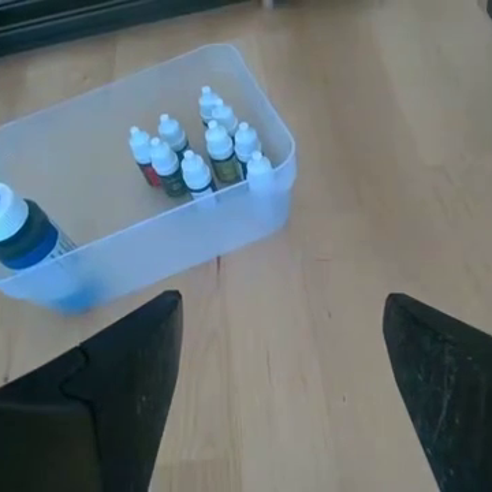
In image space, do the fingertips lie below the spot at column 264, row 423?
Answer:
No
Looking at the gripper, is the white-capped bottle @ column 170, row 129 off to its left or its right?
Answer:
Left
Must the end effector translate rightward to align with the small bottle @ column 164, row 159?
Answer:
No
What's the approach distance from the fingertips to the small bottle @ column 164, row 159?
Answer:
Approximately 7.9 inches
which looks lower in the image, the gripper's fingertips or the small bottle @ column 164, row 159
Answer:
The gripper's fingertips
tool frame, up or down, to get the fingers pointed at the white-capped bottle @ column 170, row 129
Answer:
Up
